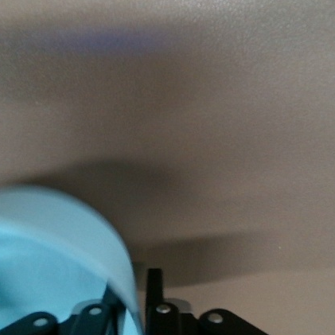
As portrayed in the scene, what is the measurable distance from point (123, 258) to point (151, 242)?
2.4cm

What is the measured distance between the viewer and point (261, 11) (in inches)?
4.68

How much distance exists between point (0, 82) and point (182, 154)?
0.084 meters

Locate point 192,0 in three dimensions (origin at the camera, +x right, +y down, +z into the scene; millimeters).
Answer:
(10, -63, 117)

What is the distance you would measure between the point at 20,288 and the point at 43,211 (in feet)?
0.222

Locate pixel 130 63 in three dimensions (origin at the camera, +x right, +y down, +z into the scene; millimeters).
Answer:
(-15, -43, 127)

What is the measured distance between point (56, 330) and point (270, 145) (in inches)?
4.53

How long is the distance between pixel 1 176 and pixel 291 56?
139mm

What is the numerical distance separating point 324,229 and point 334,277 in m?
0.034

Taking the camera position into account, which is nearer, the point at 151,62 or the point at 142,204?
the point at 151,62

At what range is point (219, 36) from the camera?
0.122 meters

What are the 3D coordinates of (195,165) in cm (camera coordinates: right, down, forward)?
(1.3, -0.1, 14.4)

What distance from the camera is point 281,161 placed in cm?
14.3

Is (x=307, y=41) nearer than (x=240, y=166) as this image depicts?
Yes

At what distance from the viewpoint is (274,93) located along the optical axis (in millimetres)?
131

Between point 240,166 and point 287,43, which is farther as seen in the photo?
point 240,166

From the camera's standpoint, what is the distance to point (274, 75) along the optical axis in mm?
128

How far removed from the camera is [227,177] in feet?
0.478

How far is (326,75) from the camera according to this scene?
0.128 m

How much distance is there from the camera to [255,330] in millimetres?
103

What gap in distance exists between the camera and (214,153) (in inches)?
5.55
